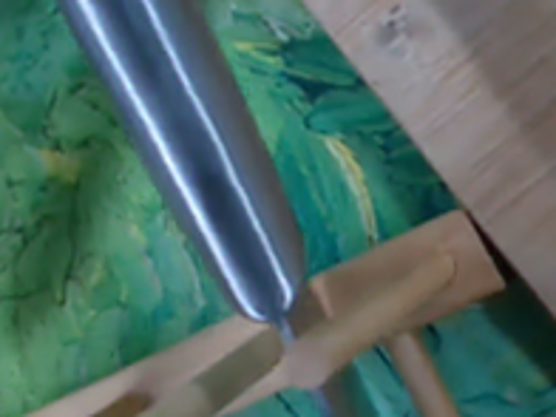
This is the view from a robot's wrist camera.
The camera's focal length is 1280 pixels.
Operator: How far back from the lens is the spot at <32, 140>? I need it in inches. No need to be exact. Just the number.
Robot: 13
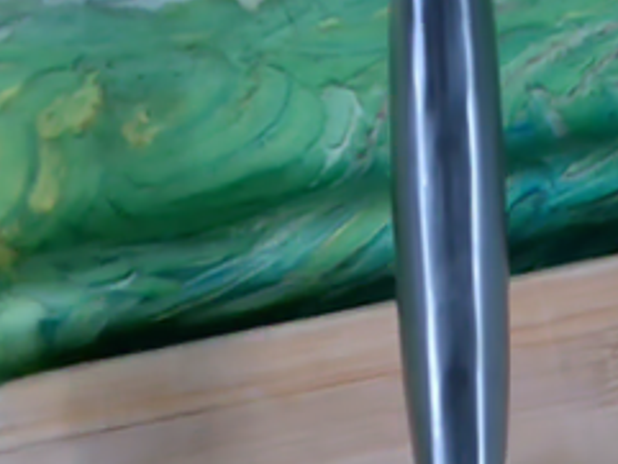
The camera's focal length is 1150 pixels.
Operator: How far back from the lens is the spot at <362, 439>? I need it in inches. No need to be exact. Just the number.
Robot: 12
